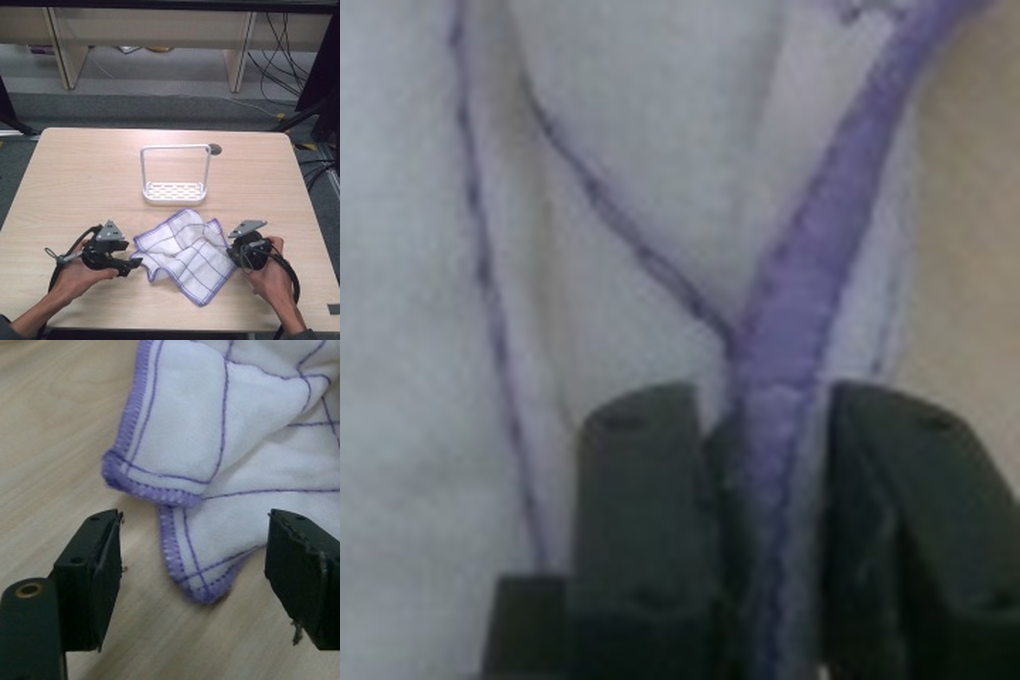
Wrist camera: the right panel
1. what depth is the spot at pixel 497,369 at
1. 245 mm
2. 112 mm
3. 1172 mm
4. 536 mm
2
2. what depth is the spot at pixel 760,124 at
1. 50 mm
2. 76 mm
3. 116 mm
3
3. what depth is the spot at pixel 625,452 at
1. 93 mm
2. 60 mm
1
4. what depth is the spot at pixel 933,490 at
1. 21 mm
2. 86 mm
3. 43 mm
2
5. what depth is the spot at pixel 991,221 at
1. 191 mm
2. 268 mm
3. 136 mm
3
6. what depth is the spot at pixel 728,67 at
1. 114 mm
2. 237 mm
1
